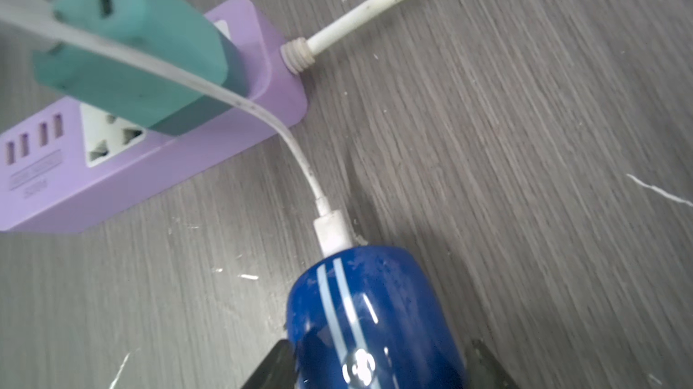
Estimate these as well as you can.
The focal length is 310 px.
1. Are the gripper fingertips closer than 10 cm to the purple power strip @ (47, 193)?
no
2. Are the gripper fingertips closer than 6 cm to the teal adapter @ (120, 5)?
no
3. tool tip to the blue cylinder @ (382, 371), distance please
I need it in centimetres.
approx. 1.6 cm
